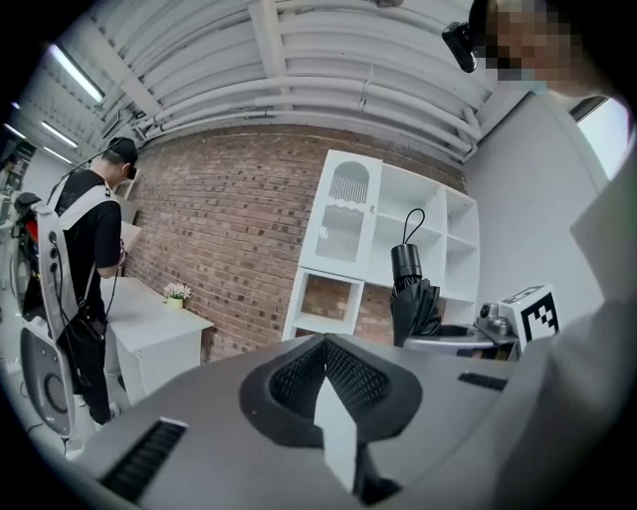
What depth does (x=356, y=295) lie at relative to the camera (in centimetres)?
65.8

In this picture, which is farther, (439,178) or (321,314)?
(439,178)

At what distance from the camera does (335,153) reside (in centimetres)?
71.2

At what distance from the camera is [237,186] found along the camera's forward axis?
1.039m

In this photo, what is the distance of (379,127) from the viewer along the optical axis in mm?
985

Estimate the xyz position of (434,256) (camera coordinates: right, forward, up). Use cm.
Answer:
(60.3, 69.7, 0.3)

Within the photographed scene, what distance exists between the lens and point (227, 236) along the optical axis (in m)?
0.986

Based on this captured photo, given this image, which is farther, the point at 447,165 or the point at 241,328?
the point at 447,165

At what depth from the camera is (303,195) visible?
3.333 ft

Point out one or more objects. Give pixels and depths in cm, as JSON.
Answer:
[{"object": "umbrella", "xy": [414, 300], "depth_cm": 16.0}]

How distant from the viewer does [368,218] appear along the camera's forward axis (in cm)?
65.7

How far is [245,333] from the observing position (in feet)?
2.932

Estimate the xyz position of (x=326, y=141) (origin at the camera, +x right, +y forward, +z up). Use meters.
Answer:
(0.044, 1.088, 0.970)

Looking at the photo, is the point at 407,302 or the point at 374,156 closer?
the point at 407,302

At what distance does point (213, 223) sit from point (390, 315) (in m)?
1.442

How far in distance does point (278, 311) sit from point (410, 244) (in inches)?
35.47

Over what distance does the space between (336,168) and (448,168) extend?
127.0 cm

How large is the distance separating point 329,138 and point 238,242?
1126mm
